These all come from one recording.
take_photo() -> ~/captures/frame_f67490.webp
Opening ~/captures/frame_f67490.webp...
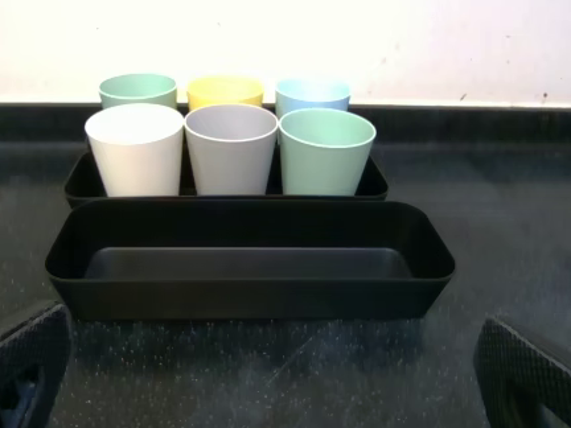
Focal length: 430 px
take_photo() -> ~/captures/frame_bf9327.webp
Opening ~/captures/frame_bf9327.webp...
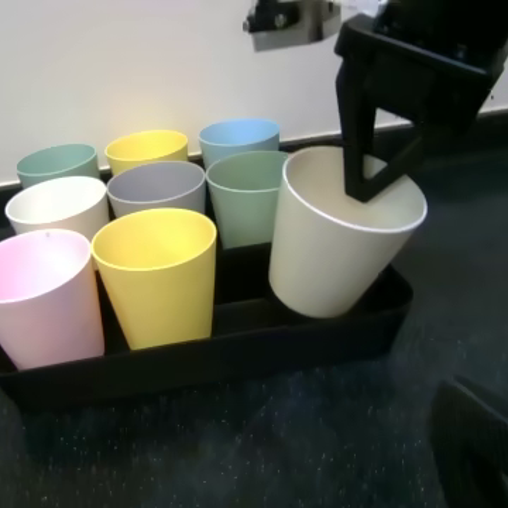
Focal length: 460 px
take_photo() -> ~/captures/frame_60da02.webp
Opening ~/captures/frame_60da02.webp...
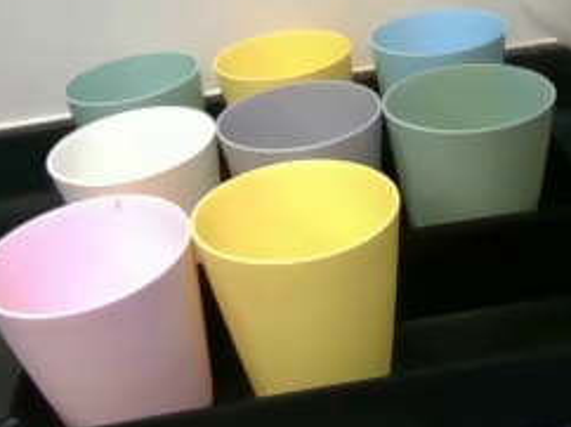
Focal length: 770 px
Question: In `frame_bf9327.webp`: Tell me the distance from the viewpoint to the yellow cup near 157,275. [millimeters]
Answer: 251

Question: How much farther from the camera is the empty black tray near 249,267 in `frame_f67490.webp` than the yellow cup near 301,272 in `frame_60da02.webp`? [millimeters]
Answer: 89

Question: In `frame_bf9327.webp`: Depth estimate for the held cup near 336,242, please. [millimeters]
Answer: 235

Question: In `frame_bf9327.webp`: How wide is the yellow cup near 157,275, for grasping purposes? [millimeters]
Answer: 66

